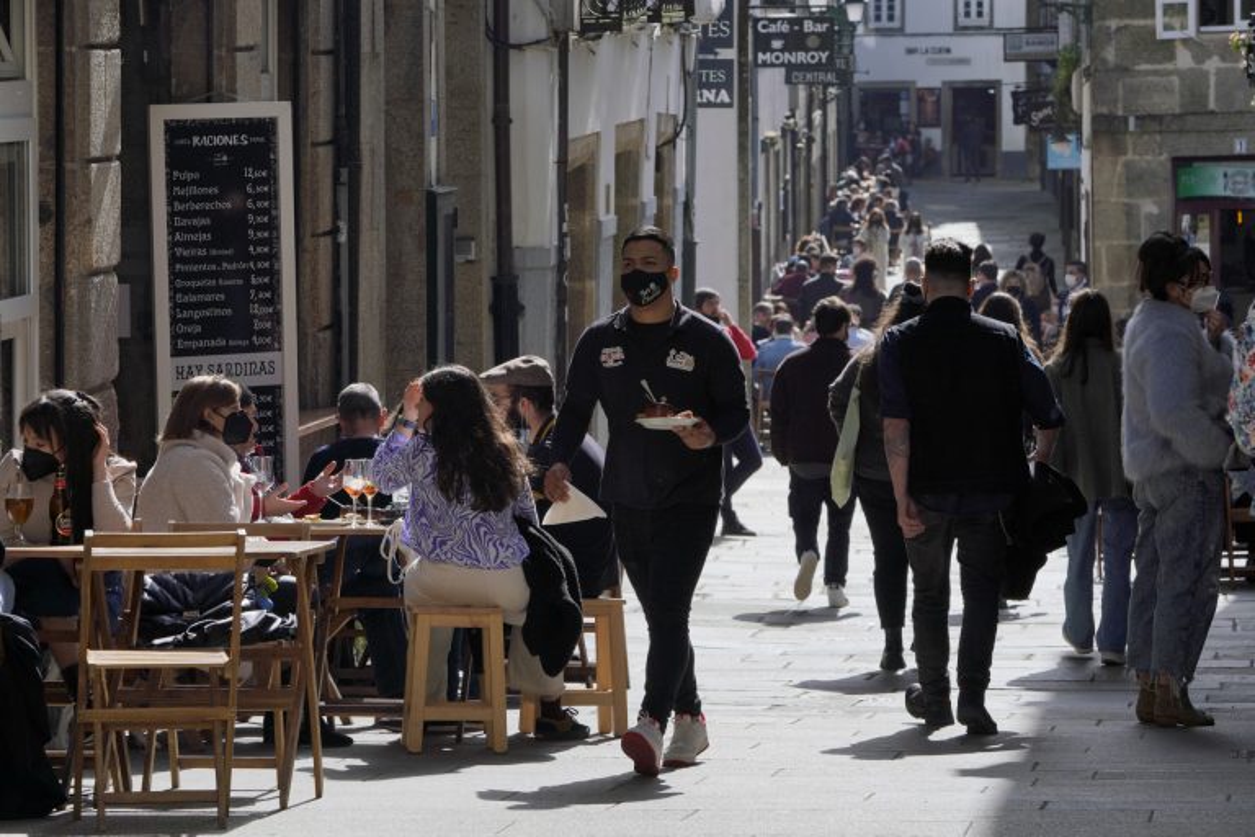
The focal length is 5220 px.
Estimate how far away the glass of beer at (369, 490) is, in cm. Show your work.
Endpoints: (362, 460), (371, 521)
Actual size ≈ 21.5 cm
Size in pixels = √((371 - 362)² + (521 - 460)²) = 62 px
Depth = focal length · actual size / size in pixels = 5220 · 21.5 / 62 = 1810.2 cm
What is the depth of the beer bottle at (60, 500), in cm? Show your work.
Endpoints: (61, 465), (62, 544)
Actual size ≈ 24.6 cm
Size in pixels = √((62 - 61)² + (544 - 465)²) = 79 px
Depth = focal length · actual size / size in pixels = 5220 · 24.6 / 79 = 1625.5 cm
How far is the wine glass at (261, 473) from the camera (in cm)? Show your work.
Endpoints: (259, 454), (262, 493)
Actual size ≈ 14.4 cm
Size in pixels = √((262 - 259)² + (493 - 454)²) = 39 px
Depth = focal length · actual size / size in pixels = 5220 · 14.4 / 39 = 1927.4 cm
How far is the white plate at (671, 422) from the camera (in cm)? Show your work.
Endpoints: (639, 425), (699, 419)
Actual size ≈ 18.1 cm
Size in pixels = √((699 - 639)² + (425 - 419)²) = 60 px
Depth = focal length · actual size / size in pixels = 5220 · 18.1 / 60 = 1574.7 cm
